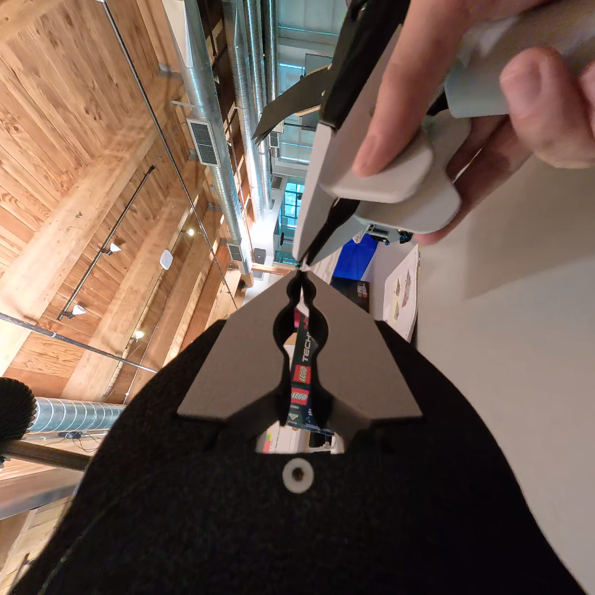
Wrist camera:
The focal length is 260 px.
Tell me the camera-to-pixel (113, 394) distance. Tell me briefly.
That's 3.83 metres.
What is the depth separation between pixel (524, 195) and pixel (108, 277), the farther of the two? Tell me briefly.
3.21 metres behind.
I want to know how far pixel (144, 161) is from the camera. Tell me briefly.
It's roughly 3.62 metres from the lens.
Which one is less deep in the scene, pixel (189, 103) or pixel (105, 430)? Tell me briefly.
Pixel (105, 430) is the nearer one.
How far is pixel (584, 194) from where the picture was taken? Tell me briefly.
Estimated at 0.13 metres.
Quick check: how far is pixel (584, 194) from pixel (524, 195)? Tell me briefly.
Straight line: 0.04 metres.
